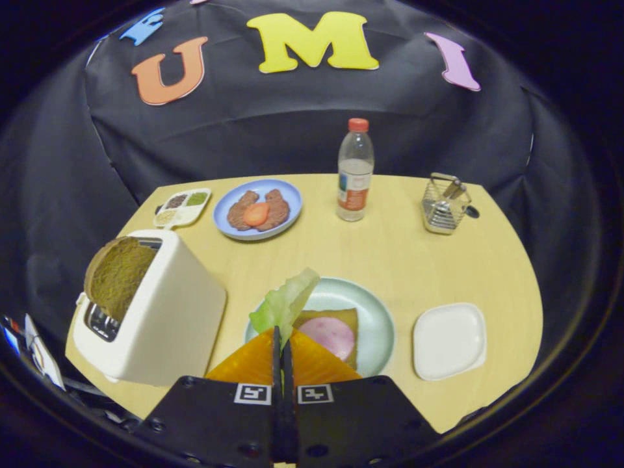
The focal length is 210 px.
### How far back is the blue plate near (289,194) relative to the pink ham round near (328,336), as seen by the camera?
245 mm.

### How far back is the light green plate near (380,312) relative to the white toaster near (169,318), as seen by the camera?
109 mm.

### How far back is the small divided tray near (181,207) relative to the wooden table near (416,260), as seen by the camera?
114 mm.

### How far back is the spot at (338,307) relative to the spot at (237,372), as seen by the camera?
218 mm.

### How far back is the spot at (217,173) relative to the spot at (335,184), as seen by the camera?
140 mm.

